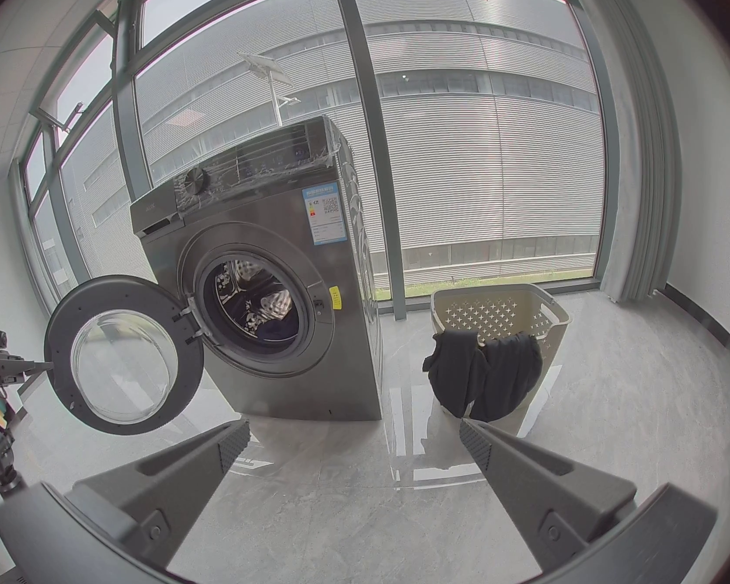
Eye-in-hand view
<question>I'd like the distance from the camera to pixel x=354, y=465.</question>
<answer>about 55.8 cm</answer>
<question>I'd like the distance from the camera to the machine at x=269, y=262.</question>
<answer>about 46.9 cm</answer>
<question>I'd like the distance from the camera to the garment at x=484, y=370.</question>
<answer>about 50.2 cm</answer>
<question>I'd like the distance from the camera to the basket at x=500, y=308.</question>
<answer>about 72.7 cm</answer>
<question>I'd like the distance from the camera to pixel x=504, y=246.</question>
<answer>about 119.5 cm</answer>
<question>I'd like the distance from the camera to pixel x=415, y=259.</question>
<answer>about 124.4 cm</answer>
